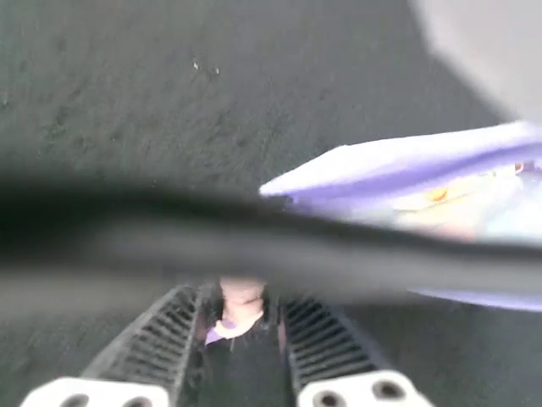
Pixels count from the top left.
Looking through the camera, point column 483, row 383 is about 0.24 meters away.
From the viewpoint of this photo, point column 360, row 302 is 0.24 meters away.
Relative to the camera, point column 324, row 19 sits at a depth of 0.27 meters.
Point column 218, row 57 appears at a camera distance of 0.25 meters.
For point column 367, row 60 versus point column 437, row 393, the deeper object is point column 367, row 60.
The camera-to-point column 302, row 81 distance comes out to 0.26 meters.
